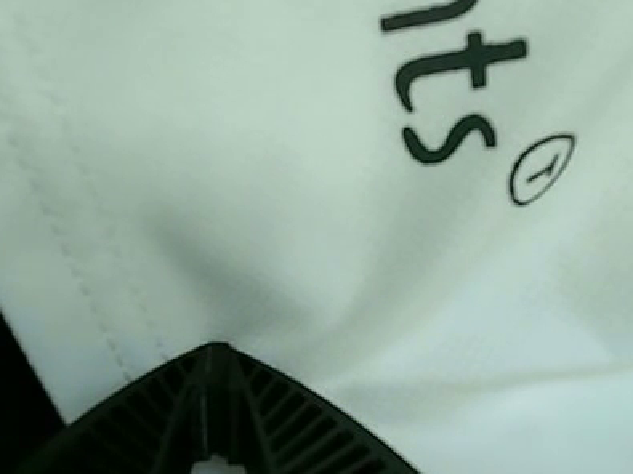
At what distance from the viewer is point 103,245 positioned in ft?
0.465

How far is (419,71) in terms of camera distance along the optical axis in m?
0.145

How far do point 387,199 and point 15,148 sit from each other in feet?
0.237

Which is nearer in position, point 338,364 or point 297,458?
point 297,458

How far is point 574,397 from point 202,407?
0.298 ft

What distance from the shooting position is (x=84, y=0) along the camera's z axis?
12.9cm

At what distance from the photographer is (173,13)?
0.133 meters

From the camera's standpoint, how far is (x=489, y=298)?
6.38 inches

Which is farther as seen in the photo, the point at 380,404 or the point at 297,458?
the point at 380,404

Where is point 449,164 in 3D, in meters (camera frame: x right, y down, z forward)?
(0.027, -0.015, 0.151)

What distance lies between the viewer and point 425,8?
14.3 cm

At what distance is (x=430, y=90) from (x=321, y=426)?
0.227 feet

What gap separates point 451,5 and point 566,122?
3.5cm

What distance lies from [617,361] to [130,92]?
12.6 centimetres

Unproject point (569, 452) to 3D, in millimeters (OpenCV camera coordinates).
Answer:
(60, 51, 175)

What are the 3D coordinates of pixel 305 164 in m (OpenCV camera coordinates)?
(-0.002, -0.014, 0.142)

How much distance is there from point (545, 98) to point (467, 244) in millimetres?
34

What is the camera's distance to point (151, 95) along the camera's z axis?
13.4cm

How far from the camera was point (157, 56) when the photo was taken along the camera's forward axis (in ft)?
0.437

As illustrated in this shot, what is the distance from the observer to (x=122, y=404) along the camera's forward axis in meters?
0.121
